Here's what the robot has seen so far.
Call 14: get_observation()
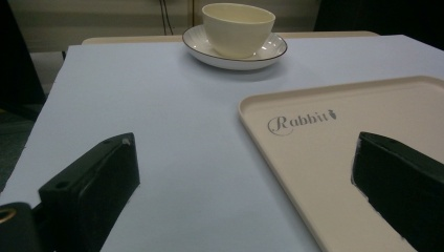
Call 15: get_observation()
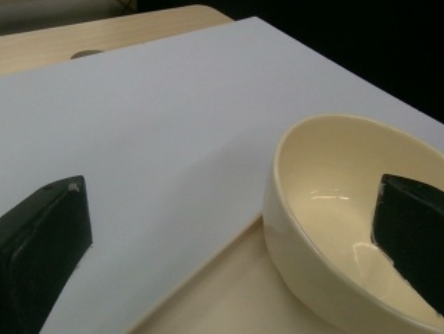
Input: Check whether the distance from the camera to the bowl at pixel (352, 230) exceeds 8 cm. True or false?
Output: True.
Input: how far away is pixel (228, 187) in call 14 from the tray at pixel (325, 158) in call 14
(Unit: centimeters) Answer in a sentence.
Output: In the real scene, the tray at pixel (325, 158) in call 14 and pixel (228, 187) in call 14 are separated by 10.9 cm, point to point.
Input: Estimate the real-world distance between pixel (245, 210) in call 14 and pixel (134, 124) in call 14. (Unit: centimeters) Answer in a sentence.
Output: As the crow flies, pixel (245, 210) in call 14 to pixel (134, 124) in call 14 is 15.4 cm.
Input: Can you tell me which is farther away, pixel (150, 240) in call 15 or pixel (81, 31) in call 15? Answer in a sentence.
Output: Of pixel (150, 240) in call 15 and pixel (81, 31) in call 15, the one with the larger depth is pixel (81, 31) in call 15.
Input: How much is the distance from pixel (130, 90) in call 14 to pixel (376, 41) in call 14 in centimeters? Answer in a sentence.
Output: From pixel (130, 90) in call 14 to pixel (376, 41) in call 14 it is 58.1 cm.
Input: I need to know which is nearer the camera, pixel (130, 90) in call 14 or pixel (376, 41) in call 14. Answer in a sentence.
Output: Comparing how far pixel (130, 90) in call 14 and pixel (376, 41) in call 14 are from the camera, the nearer is pixel (130, 90) in call 14.
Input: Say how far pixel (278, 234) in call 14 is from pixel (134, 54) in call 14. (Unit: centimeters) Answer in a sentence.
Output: Pixel (278, 234) in call 14 and pixel (134, 54) in call 14 are 35.7 cm apart.
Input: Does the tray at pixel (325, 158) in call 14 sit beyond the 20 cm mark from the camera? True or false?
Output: True.
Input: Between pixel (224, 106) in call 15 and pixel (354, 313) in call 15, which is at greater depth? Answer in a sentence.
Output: Of pixel (224, 106) in call 15 and pixel (354, 313) in call 15, the more remote from the camera is pixel (224, 106) in call 15.
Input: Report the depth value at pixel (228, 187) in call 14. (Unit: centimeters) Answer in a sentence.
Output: Pixel (228, 187) in call 14 has a depth from the camera of 20.3 cm.
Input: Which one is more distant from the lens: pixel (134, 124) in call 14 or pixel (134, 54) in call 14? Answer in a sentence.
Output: Given pixel (134, 124) in call 14 and pixel (134, 54) in call 14, the farther one from the lens is pixel (134, 54) in call 14.
